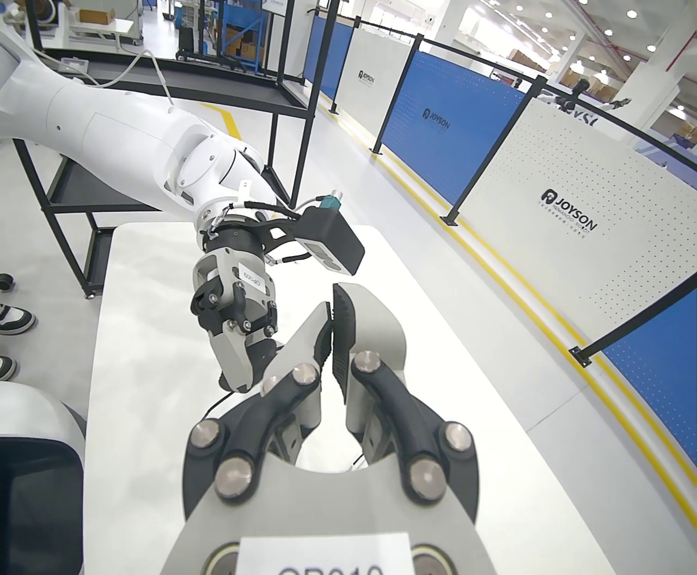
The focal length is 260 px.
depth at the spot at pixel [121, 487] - 0.22 meters
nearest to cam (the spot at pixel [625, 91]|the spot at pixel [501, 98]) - the spot at pixel [501, 98]
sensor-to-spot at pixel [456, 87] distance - 1.53 meters
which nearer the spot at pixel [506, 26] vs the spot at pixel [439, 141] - the spot at pixel [439, 141]
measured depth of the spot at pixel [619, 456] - 0.98 meters
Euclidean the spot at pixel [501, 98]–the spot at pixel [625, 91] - 2.81 meters
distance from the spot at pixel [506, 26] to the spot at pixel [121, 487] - 5.41 meters
